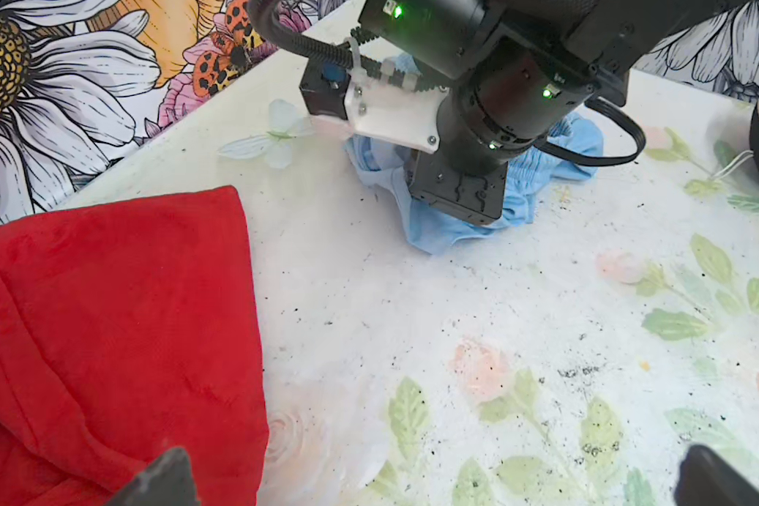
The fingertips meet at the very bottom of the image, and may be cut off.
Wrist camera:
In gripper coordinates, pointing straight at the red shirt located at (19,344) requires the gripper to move down.
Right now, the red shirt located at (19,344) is 38 cm from the gripper tips.
